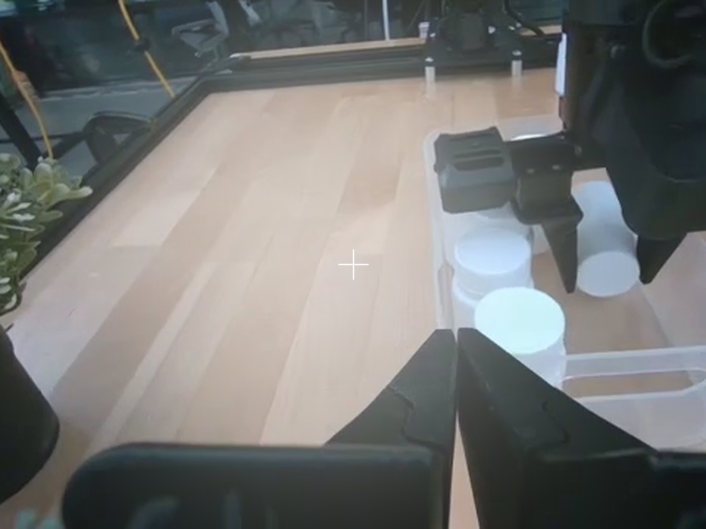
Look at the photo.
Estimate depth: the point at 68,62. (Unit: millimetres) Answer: Around 3317 mm.
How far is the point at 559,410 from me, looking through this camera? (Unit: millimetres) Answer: Around 64 mm.
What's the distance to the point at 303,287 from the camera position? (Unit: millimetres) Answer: The point at 303,287 sits about 337 mm away.
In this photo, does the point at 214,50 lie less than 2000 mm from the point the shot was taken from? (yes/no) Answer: No.
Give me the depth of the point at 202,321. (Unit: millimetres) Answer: 327 mm or so.
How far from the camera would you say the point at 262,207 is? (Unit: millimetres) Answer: The depth is 426 mm.
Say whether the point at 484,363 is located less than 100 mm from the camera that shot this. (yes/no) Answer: Yes.
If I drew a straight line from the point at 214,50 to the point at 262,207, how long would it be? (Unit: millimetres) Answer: That's roughly 2907 mm.
